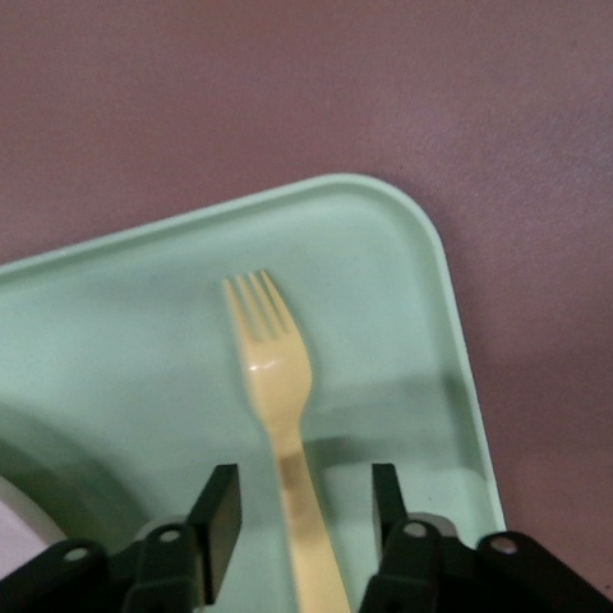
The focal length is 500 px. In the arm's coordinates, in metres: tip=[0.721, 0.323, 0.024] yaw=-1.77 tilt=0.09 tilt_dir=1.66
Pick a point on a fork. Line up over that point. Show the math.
Fork: pixel (276, 422)
Where the gripper would land: (310, 467)
Gap right in the image ≈ -0.011 m
Gap up in the image ≈ 0.020 m
Image right, in the arm's axes = (cos(yaw), sin(yaw)) = (cos(-1.77), sin(-1.77)) = (-0.198, -0.980)
Image up, in the arm's axes = (-sin(yaw), cos(yaw)) = (0.980, -0.198)
Move = gap right * image right + gap up * image up = -0.011 * (-0.198, -0.980) + 0.020 * (0.980, -0.198) = (0.022, 0.007) m
Target = tip + move = (0.721, 0.323) + (0.022, 0.007) = (0.743, 0.330) m
Distance to move = sqrt(0.022^2 + 0.007^2) = 0.023 m
Lined up before the move (within 0.02 m)? 0.023 >= 0.02, so no
